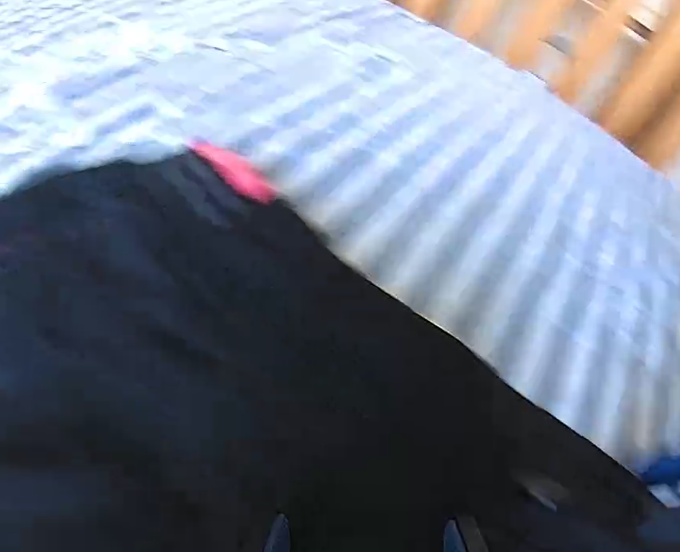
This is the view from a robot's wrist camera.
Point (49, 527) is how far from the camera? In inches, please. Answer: Approximately 4 inches.
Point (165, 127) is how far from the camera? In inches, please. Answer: Approximately 8 inches.
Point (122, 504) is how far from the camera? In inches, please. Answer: Approximately 4 inches.
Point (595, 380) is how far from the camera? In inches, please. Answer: Approximately 7 inches.
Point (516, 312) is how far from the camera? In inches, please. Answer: Approximately 8 inches.
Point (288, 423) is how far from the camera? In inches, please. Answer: Approximately 5 inches.
